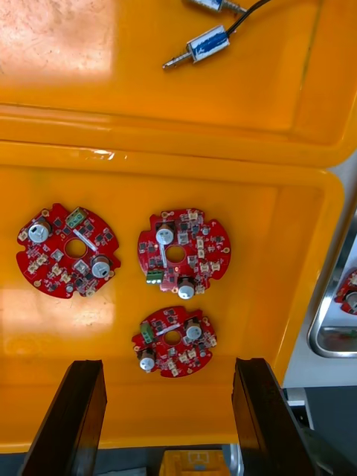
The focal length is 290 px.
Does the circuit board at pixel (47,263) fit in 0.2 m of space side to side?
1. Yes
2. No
1. Yes
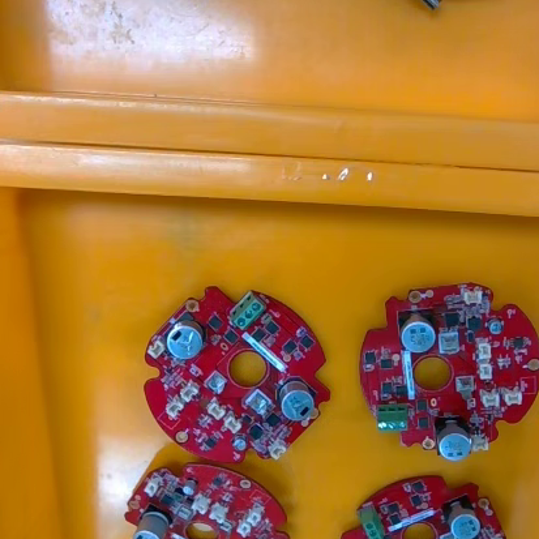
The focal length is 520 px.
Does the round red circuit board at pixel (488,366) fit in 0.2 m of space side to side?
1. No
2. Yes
2. Yes
